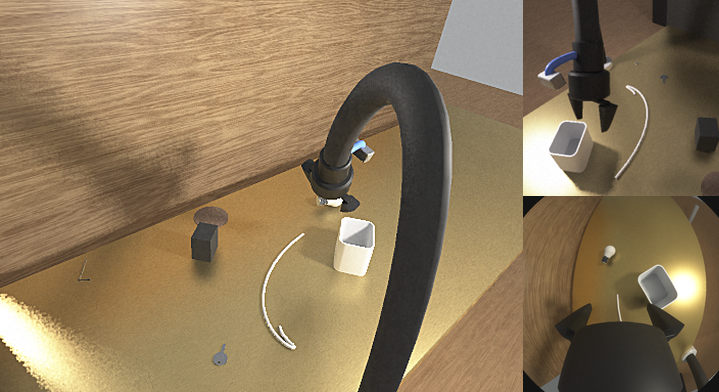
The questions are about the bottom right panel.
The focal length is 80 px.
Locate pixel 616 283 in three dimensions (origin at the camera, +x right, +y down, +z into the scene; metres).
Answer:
(-0.016, -0.042, 0.288)

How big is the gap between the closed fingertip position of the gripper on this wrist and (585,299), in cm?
27.0

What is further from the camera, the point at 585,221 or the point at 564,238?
the point at 585,221

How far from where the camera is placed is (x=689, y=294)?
0.686 feet

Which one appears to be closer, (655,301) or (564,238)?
(655,301)

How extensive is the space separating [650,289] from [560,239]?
2.011 ft

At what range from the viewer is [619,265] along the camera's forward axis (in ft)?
0.93

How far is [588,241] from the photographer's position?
330mm

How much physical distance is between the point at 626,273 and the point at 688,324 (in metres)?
0.33

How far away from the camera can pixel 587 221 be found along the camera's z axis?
46.4 centimetres

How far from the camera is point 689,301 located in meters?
0.21

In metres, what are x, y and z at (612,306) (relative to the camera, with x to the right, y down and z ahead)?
(-0.033, 0.047, 0.295)

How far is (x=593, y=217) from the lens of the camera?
330mm

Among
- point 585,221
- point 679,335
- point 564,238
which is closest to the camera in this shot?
point 679,335

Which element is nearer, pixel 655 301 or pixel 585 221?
pixel 655 301

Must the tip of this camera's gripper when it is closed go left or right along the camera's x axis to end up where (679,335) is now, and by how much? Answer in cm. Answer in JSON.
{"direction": "right", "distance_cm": 23.9}

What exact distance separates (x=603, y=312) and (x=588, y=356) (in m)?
0.30

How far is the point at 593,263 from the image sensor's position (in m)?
0.32

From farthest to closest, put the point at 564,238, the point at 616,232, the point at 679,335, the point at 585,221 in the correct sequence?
the point at 585,221 > the point at 564,238 > the point at 616,232 > the point at 679,335

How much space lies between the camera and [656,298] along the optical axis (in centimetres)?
24.6

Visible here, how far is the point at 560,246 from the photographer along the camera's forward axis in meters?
0.33

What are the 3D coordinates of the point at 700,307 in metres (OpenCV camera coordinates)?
(0.324, 0.055, 0.192)

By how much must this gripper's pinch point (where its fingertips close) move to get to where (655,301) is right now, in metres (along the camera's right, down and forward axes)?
(0.122, 0.005, 0.130)

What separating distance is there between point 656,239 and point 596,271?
0.29 metres

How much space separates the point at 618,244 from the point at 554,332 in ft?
2.14

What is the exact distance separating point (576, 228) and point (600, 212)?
0.780 feet
